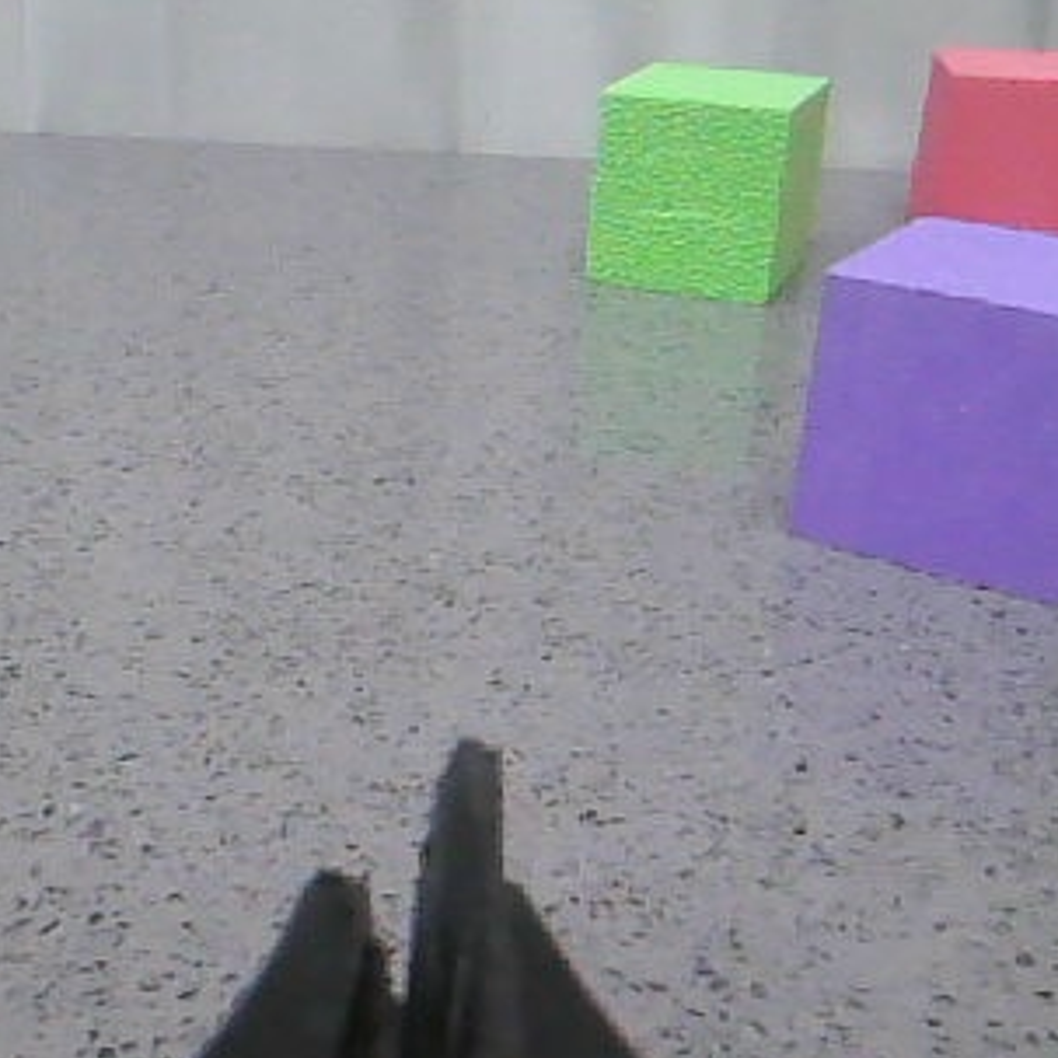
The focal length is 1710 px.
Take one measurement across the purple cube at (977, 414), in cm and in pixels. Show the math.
Actual size ≈ 7.8 cm
Endpoints: (942, 574), (1019, 233)
Size in the image = √((1019 − 942)² + (574 − 233)²) = 350 px
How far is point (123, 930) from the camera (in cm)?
24.5
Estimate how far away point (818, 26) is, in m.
0.70
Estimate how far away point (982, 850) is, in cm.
26.9
